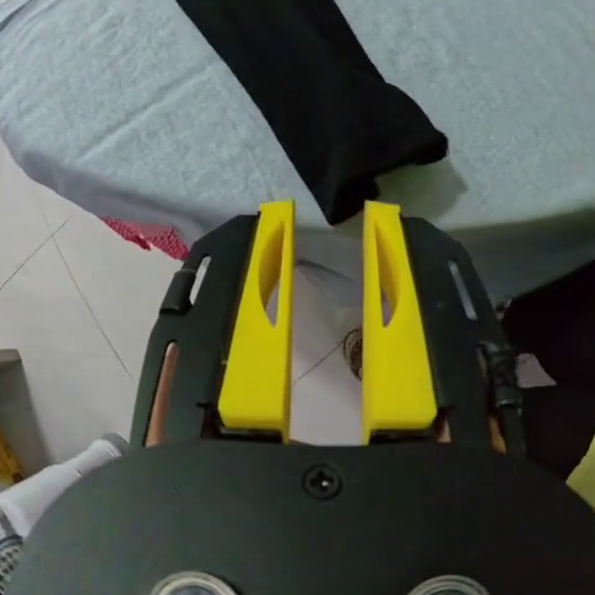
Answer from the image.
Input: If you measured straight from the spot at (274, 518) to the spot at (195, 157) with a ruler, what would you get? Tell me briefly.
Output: 24.7 cm or so.
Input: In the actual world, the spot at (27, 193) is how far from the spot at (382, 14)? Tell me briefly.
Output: About 167.7 cm.
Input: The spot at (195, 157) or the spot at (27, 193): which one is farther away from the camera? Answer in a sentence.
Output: The spot at (27, 193) is farther.
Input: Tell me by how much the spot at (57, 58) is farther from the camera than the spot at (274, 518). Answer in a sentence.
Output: The spot at (57, 58) sits 20.7 cm further back.
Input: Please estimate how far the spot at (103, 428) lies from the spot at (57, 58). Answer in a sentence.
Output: It comes to 133.7 cm.
